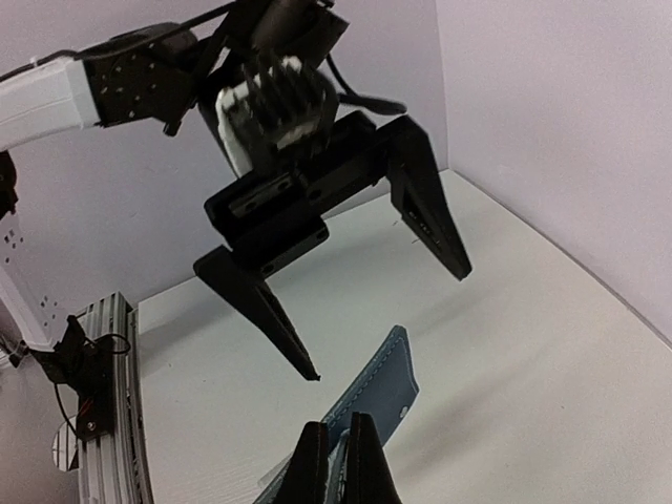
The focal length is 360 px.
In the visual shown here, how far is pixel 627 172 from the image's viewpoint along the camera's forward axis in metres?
0.36

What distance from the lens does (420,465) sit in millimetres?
342

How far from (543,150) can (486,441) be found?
0.44 m

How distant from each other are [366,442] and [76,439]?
1.916 feet

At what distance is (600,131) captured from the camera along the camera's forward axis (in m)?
0.37

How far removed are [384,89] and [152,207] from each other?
0.47 meters

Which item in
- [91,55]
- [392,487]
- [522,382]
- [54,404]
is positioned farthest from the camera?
[54,404]

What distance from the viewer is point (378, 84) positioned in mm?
609

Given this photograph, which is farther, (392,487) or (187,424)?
(187,424)

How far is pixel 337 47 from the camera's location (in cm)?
54.1

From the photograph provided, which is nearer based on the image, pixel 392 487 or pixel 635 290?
pixel 392 487

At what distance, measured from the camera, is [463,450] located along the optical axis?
341 mm

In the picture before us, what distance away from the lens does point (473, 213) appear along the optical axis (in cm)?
62.3

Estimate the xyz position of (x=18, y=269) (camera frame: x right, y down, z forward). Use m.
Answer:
(-0.363, 0.019, 0.315)

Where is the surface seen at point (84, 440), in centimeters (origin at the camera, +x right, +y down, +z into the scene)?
(-37.3, 28.7, 41.3)

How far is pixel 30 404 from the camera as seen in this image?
474 mm

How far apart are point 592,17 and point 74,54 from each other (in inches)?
21.03
